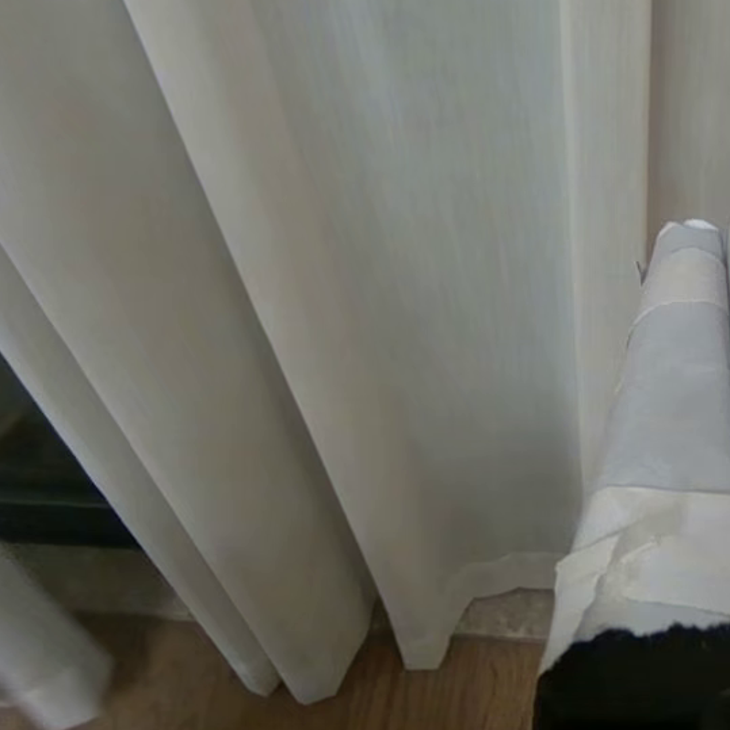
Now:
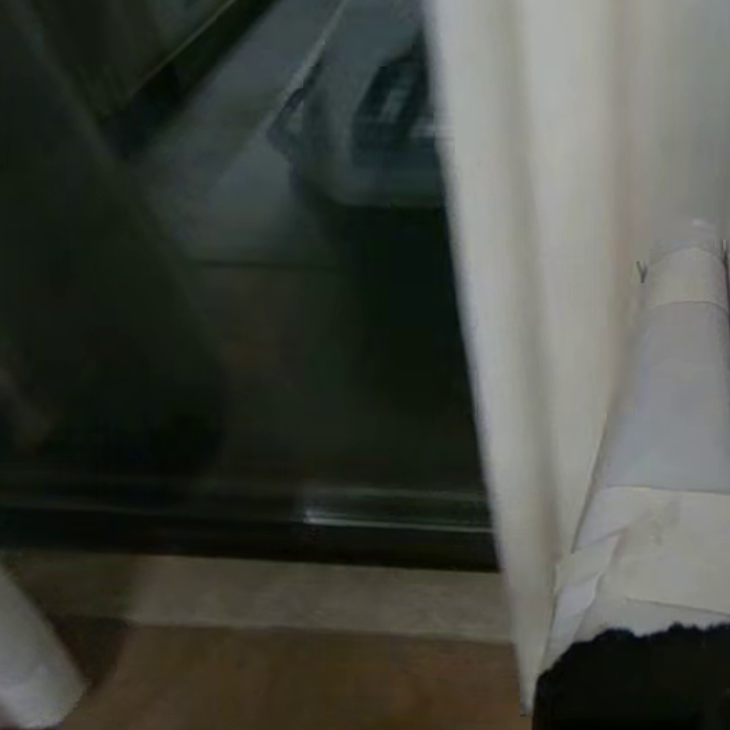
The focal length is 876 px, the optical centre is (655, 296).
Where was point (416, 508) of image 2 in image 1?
hidden
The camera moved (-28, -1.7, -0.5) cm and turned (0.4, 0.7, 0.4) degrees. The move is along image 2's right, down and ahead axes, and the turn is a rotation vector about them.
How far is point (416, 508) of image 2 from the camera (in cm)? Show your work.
In image 1: hidden, so can't triangulate
Estimated depth ≈ 95.7 cm
